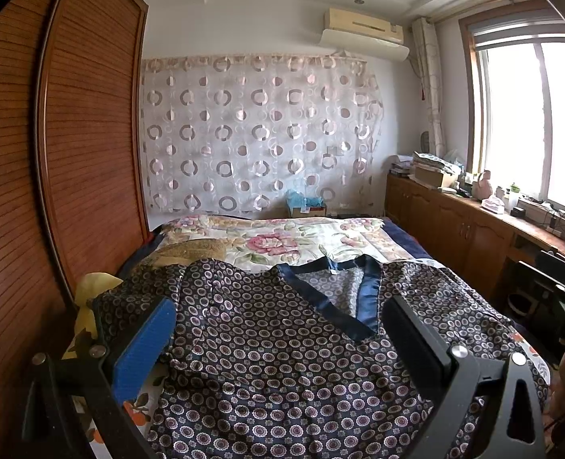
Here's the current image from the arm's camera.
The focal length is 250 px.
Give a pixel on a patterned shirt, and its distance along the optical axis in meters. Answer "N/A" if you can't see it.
<285, 382>, 0.26 metres
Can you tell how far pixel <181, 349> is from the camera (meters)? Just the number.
0.26
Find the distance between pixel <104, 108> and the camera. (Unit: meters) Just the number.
0.72
